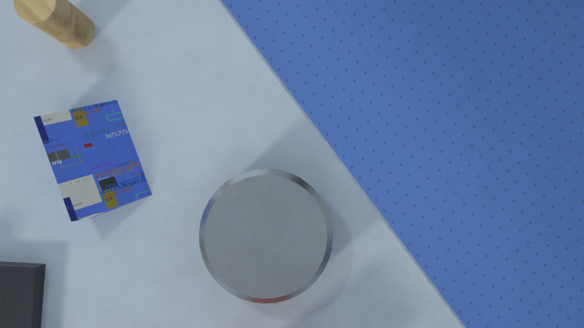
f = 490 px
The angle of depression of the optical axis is 88°.
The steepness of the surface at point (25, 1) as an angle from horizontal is 0°.
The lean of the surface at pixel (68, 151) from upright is 56°.
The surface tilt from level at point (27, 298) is 0°.
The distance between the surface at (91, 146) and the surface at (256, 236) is 0.128 metres.
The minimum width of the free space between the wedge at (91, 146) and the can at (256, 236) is 0.042 metres.
